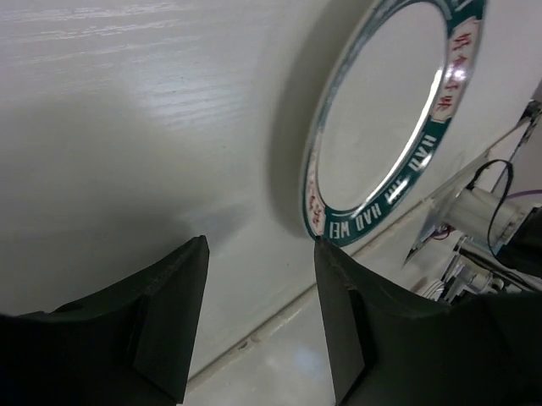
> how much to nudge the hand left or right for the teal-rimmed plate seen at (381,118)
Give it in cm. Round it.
Right: 8 cm
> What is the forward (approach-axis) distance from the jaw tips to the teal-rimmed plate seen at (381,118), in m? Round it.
0.10 m
